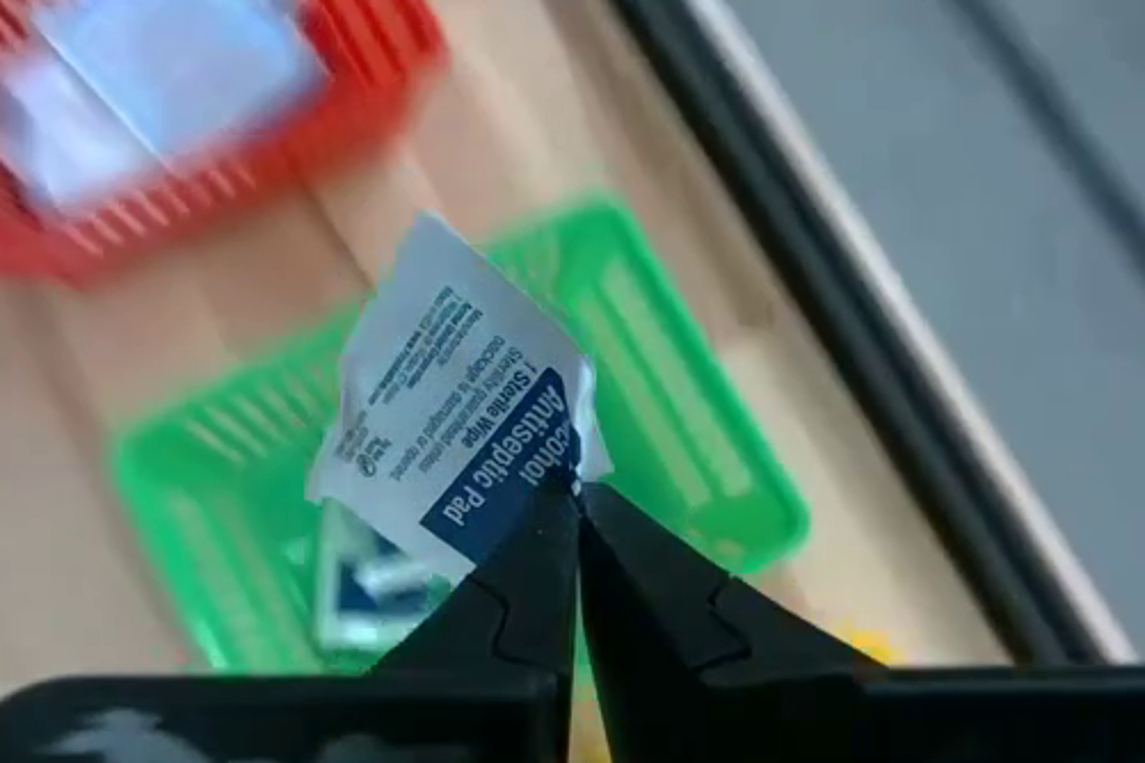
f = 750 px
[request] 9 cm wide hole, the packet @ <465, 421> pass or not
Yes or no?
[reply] yes
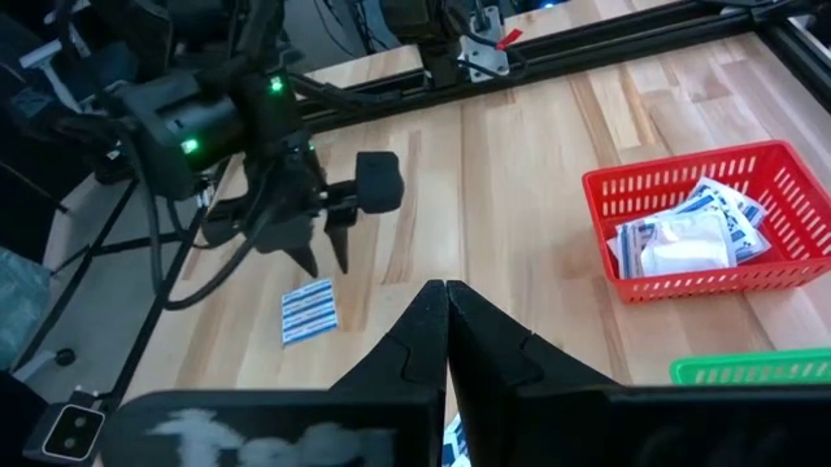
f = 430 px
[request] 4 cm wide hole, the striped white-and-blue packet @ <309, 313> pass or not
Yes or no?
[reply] no
